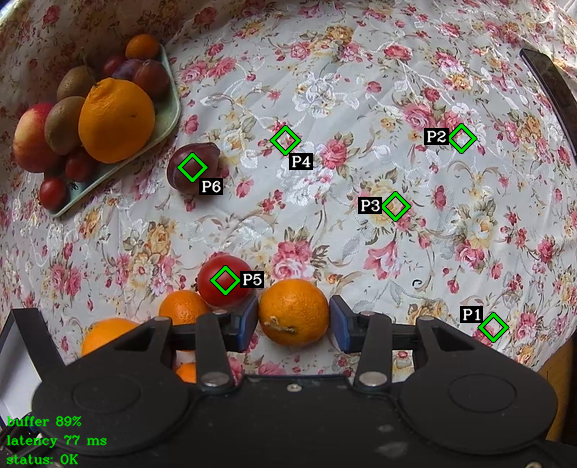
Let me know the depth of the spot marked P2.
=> 0.18 metres
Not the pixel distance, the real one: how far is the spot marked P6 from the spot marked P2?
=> 0.21 metres
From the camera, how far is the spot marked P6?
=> 0.17 metres
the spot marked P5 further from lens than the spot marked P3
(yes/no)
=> no
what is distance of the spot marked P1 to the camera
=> 0.16 metres
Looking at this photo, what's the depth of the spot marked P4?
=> 0.19 metres
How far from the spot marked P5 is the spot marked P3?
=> 0.12 metres
